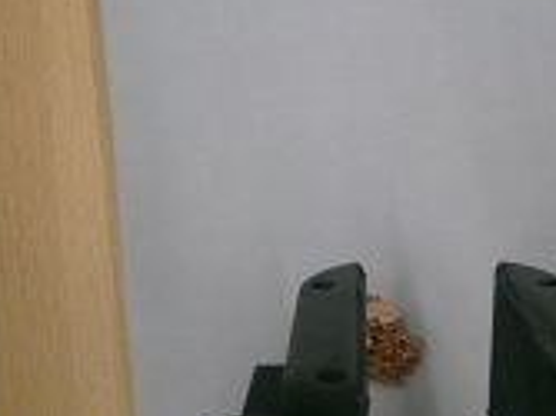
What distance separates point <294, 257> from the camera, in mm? ~138 millimeters
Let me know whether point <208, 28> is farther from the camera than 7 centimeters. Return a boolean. true
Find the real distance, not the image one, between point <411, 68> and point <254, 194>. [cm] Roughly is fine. ~4 centimeters
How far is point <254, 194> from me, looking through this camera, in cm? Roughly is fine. ~14 centimeters
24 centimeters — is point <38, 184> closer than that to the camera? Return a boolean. true
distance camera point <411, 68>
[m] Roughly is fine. ~0.14 meters
